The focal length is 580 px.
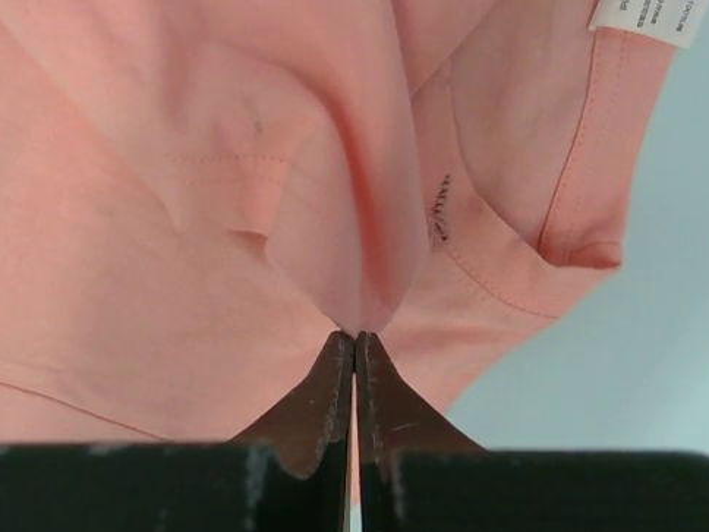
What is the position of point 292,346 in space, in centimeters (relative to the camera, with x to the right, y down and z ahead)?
(-2.4, 3.1, 21.9)

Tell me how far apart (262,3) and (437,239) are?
0.094 metres

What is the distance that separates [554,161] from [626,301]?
6.6 centimetres

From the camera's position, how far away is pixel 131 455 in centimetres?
3.6

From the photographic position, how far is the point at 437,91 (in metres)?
0.195

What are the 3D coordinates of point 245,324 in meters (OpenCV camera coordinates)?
(-0.041, 0.022, 0.216)

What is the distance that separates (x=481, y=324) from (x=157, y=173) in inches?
4.97

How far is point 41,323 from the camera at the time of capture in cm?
21.3

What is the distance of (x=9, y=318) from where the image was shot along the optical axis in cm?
21.2

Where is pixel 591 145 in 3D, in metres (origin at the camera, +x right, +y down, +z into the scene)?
(0.080, -0.041, 0.195)

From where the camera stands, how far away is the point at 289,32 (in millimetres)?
187

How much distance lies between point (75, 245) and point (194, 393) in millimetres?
70

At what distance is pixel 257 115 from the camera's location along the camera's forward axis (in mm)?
194

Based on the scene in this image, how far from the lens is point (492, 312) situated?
7.99 inches

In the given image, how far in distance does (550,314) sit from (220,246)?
0.121 metres

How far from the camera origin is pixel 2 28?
0.190 metres

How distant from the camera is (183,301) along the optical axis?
21.4 centimetres

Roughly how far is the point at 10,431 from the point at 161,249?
97 mm
